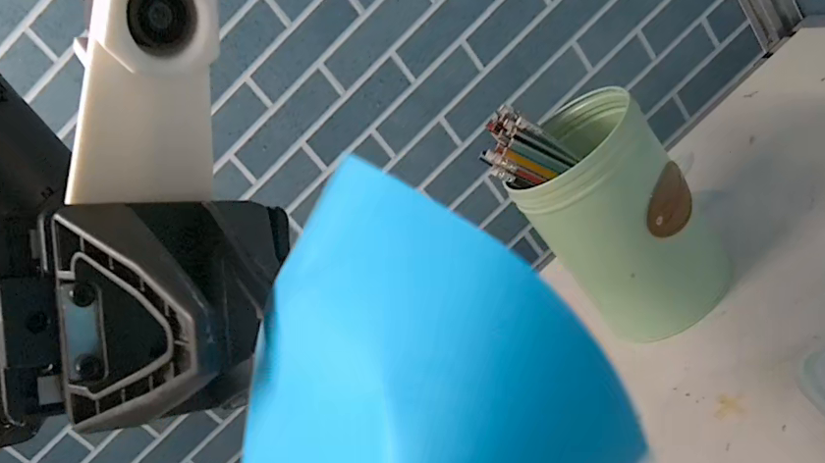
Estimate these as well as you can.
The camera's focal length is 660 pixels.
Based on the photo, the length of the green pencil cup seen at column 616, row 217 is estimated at 18.3 cm.
